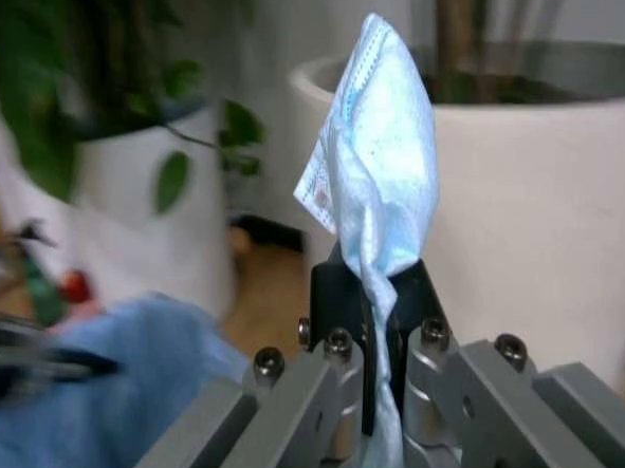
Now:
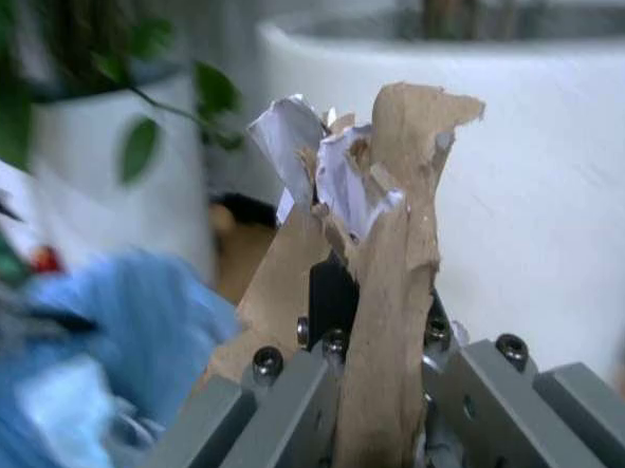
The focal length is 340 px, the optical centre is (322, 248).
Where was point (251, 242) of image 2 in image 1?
[267, 262]
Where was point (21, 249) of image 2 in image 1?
[54, 273]
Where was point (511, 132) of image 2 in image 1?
[520, 177]
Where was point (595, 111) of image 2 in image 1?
[591, 159]
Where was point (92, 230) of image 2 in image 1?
[124, 256]
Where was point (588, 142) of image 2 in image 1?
[586, 184]
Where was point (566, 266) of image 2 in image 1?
[571, 288]
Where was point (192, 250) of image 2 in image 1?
[215, 272]
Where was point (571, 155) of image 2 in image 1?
[572, 195]
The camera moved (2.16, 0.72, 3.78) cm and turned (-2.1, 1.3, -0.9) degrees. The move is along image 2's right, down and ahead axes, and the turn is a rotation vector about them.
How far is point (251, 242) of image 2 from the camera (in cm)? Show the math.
Match in image 1: (267, 262)
Lens distortion: small
With the camera's turn undone = (267, 262) rotated by (2.1, -1.3, 0.9) degrees = (259, 249)
Parallax in x = 259 - 251 = 8 px, too small to triangulate
Depth by eye ~ 108.3 cm
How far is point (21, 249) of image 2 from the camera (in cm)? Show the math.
Match in image 1: (54, 273)
Lens distortion: small
With the camera's turn undone = (54, 273) rotated by (2.1, -1.3, 0.9) degrees = (41, 257)
Parallax in x = 41 - 21 = 20 px
Pixels from centre = 41 - 322 = -281 px
Depth = (focal length * move right - pixels from centre * move ahead) / parallax = (340 * 2.16 - (-281) * 3.78) / 20 = (734.4 - (-1062.18)) / 20 = 1796.58 / 20 = 89.8 cm
